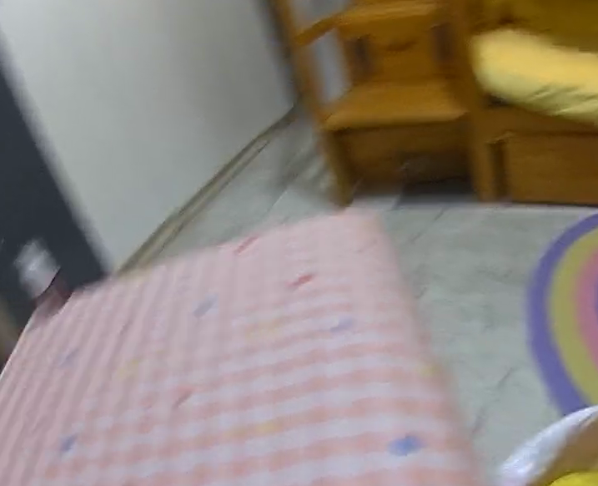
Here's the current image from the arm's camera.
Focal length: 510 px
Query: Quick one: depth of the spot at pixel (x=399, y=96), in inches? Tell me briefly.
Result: The estimated depth of the spot at pixel (x=399, y=96) from the camera is 60.4 in.
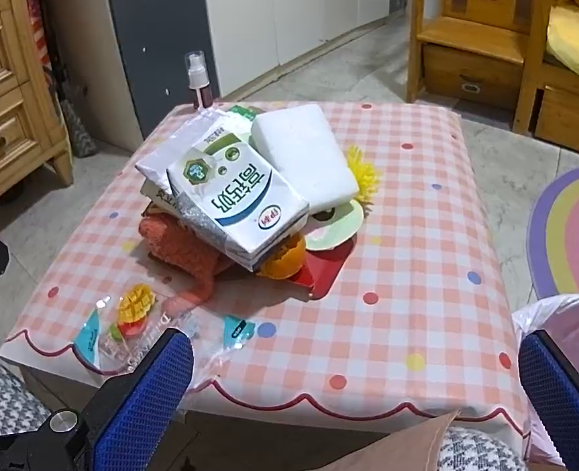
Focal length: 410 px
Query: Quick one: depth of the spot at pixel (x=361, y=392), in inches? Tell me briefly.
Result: The estimated depth of the spot at pixel (x=361, y=392) from the camera is 10.6 in.
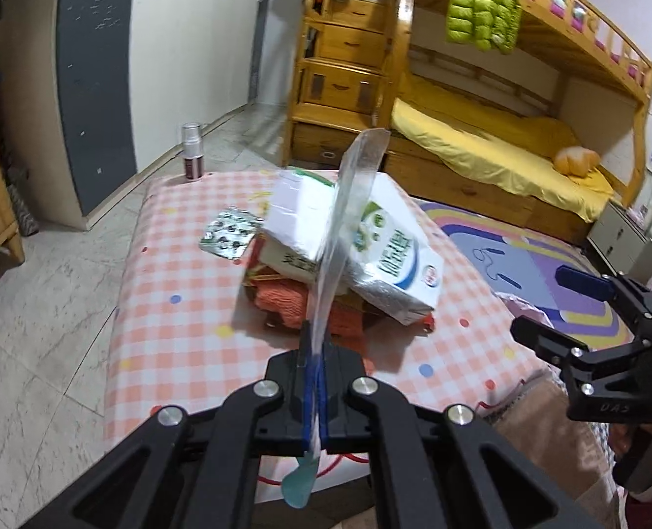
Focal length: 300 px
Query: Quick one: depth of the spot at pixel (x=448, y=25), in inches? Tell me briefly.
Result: The estimated depth of the spot at pixel (x=448, y=25) from the camera is 40.6 in.
